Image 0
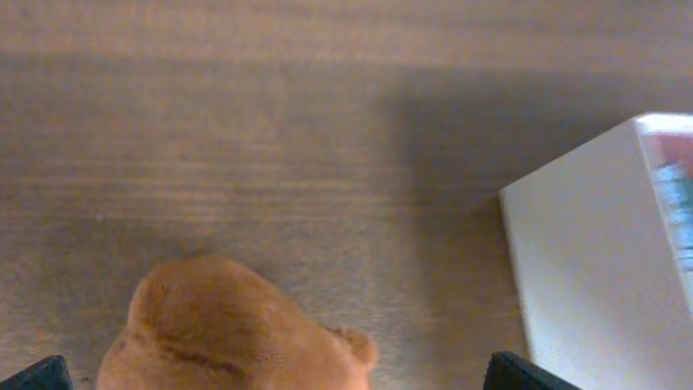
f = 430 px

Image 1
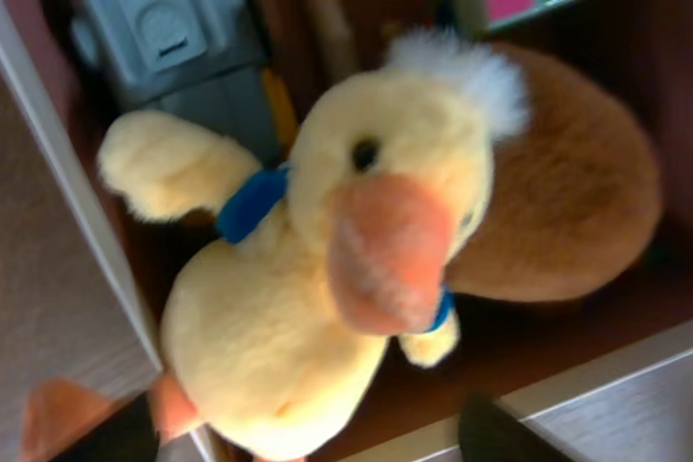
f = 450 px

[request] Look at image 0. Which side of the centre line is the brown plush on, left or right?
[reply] left
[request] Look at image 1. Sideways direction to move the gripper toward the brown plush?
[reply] right
